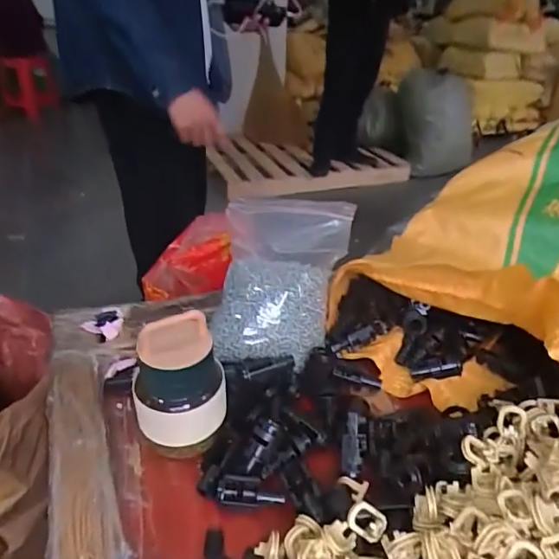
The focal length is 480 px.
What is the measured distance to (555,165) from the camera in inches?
23.63

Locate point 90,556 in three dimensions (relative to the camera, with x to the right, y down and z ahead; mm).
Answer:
(-131, 192, 333)

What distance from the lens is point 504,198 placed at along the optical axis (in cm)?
62.8

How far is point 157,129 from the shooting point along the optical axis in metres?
1.043

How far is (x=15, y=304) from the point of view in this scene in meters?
0.918

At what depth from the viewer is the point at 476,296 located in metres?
0.470

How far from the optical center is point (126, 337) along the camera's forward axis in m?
0.534

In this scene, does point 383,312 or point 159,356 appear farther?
point 383,312

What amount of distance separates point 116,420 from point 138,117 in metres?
0.773

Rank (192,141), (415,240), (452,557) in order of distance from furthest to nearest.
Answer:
(192,141)
(415,240)
(452,557)

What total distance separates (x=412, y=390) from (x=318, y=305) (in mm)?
133

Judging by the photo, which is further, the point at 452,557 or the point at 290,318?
the point at 290,318

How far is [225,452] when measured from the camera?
42.8 centimetres

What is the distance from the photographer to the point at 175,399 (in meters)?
0.385

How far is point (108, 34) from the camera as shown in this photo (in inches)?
36.26

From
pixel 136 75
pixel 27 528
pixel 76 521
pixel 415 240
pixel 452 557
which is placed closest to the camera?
pixel 452 557

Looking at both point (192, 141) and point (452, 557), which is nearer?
point (452, 557)

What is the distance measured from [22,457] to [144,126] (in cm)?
69.3

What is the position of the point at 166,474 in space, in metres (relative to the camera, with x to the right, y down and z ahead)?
(-0.098, 0.170, 0.418)

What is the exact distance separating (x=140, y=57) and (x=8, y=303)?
531 millimetres

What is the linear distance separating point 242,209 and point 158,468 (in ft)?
0.881

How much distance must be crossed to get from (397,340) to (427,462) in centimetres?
16.6

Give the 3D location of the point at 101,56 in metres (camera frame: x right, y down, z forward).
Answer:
(-0.369, -0.462, 0.999)
